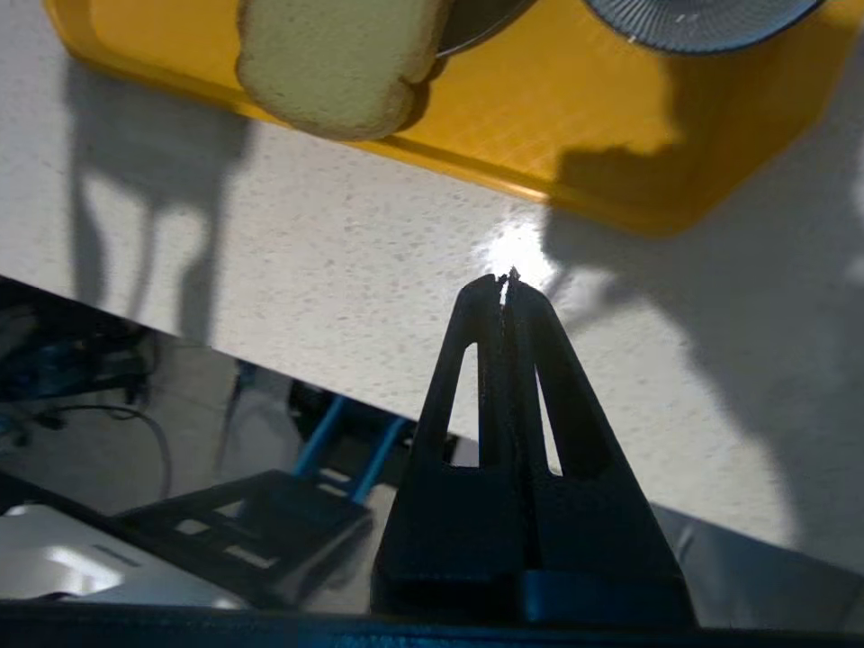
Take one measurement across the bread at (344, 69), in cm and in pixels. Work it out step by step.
True span ≈ 9.5 cm
Endpoints: (236, 69), (429, 69)
Apparent span = 429 - 236 = 193 px
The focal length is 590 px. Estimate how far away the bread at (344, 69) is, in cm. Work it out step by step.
Distance from the camera = focal length * true span / apparent span = 590 * 9.5 / 193 = 29.0 cm
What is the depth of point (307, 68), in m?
0.280
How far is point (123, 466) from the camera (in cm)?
142.6
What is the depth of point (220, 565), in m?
0.508
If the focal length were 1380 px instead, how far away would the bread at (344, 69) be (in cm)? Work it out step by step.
Distance from the camera = focal length * true span / apparent span = 1380 * 9.5 / 193 = 67.9 cm
